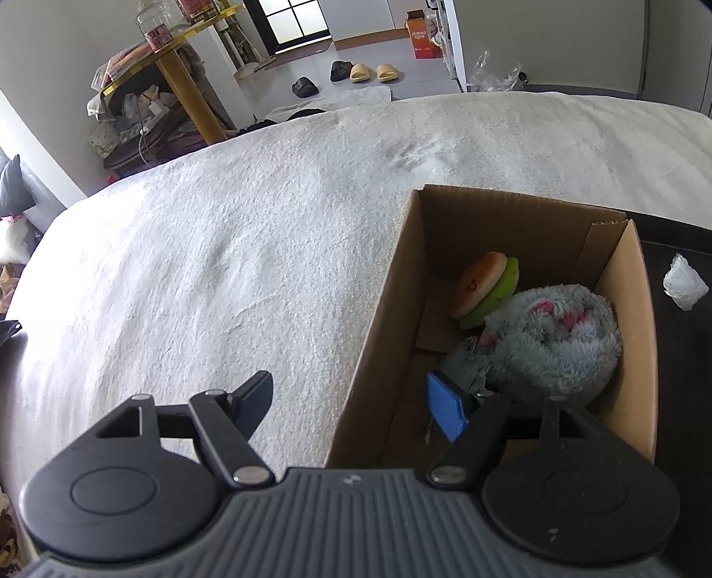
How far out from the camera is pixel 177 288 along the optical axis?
36.0 centimetres

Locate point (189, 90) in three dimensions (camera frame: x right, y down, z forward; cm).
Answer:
(-47.4, -57.6, 75.8)

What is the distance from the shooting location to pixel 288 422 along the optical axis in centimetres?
22.8

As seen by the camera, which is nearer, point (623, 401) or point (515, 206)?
point (623, 401)

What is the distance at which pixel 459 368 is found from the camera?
0.576 ft

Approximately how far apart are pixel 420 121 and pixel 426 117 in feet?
0.043

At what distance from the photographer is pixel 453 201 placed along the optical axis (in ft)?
0.626

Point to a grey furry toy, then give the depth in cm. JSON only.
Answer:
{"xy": [554, 339], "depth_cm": 15.5}

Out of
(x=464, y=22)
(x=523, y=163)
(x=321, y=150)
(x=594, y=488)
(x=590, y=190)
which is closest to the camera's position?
(x=594, y=488)

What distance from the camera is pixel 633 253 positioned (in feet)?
0.452

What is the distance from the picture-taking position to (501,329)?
16.7cm

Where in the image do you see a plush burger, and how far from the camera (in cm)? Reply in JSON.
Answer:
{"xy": [484, 285], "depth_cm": 19.0}

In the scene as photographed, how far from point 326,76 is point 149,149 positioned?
114.4cm

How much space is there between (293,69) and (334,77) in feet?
1.989

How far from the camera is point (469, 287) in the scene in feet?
0.653

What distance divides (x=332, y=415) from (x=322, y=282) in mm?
121

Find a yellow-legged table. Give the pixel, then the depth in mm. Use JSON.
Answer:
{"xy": [183, 81], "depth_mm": 730}

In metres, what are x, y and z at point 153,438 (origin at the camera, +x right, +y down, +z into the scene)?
(-0.051, 0.037, 0.067)

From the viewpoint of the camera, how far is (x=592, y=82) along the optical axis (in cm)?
92.8

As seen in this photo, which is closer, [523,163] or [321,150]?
[523,163]

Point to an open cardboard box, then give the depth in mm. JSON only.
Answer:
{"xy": [391, 312], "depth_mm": 166}

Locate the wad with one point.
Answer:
(683, 282)
